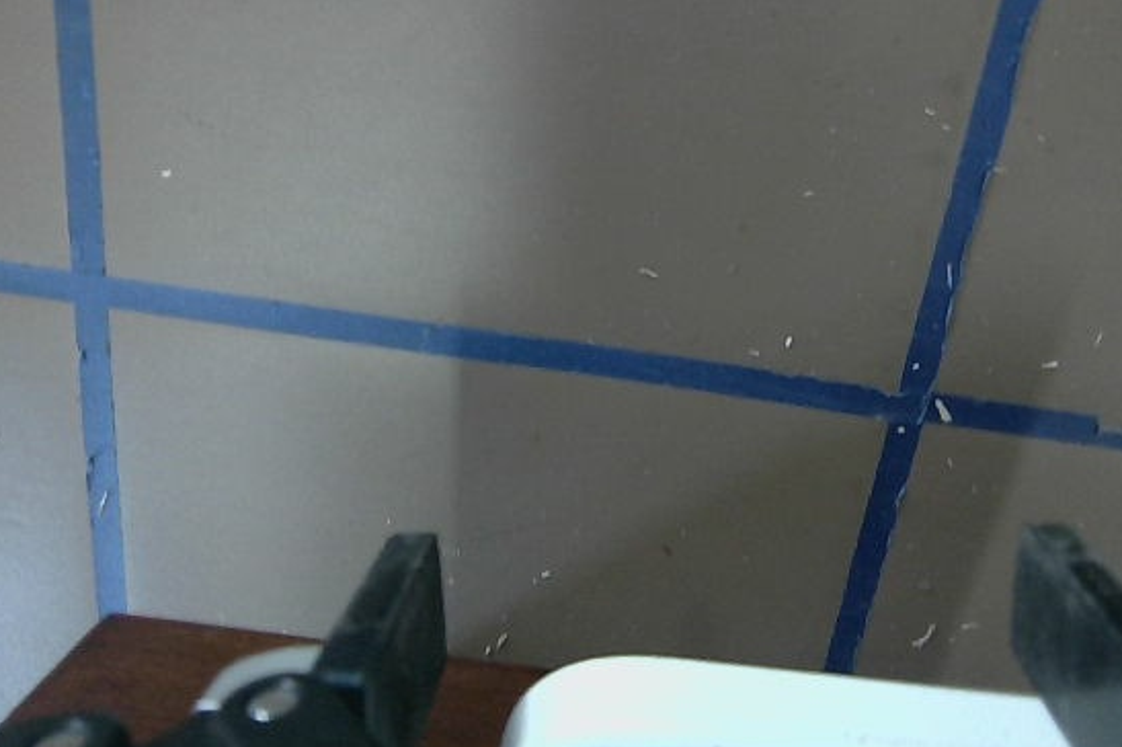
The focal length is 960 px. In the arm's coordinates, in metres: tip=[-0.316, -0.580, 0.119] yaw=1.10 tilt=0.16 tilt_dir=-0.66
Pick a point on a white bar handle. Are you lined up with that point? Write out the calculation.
White bar handle: pixel (807, 713)
Going straight down, the gripper lands at: (721, 296)
Offset right in the picture ≈ 0.013 m
Offset up in the picture ≈ -0.026 m
Picture right, in the arm's axes = (cos(yaw), sin(yaw)) = (cos(1.10), sin(1.10)) = (0.454, 0.891)
Picture up, in the arm's axes = (-sin(yaw), cos(yaw)) = (-0.891, 0.454)
Move = offset right × picture right + offset up × picture up = 0.013 × (0.454, 0.891) + (-0.026) × (-0.891, 0.454) = (0.029, 0.000) m
New position = tip + move = (-0.316, -0.580) + (0.029, 0.000) = (-0.287, -0.580) m
Length of the move = √(0.029² + 0.000²) = 0.029 m
Lined up (within 0.02 m)? 0.029 ≥ 0.02, so no
